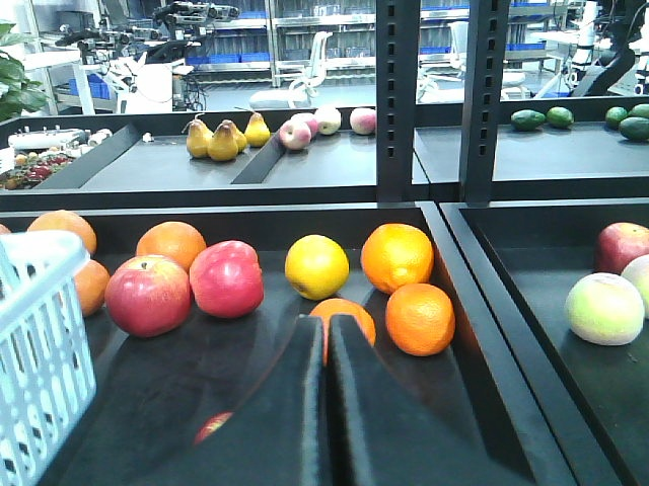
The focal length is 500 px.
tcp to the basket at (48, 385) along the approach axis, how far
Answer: 21.0 cm
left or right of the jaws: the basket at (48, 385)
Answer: Left
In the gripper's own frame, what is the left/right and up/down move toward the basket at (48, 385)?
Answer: 19.8 cm to the left, then 17.2 cm down
